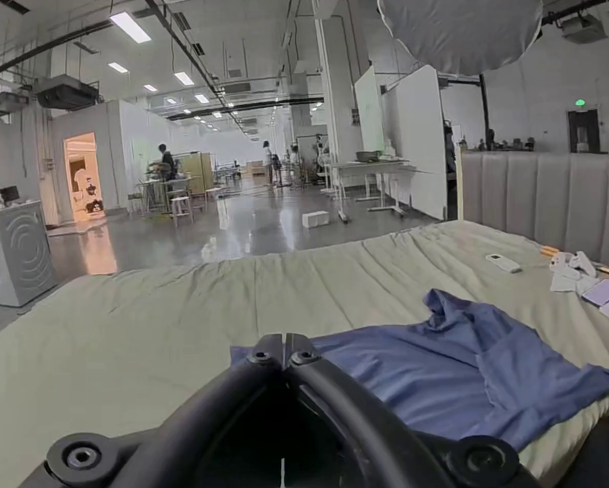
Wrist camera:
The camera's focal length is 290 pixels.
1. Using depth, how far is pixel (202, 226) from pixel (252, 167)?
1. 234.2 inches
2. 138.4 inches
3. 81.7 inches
2
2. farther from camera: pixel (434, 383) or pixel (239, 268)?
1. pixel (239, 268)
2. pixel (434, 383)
1
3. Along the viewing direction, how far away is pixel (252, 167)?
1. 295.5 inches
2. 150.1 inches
1
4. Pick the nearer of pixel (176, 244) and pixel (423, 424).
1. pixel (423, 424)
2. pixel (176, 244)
1
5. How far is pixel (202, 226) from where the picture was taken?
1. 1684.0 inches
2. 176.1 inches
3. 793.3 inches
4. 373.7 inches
2
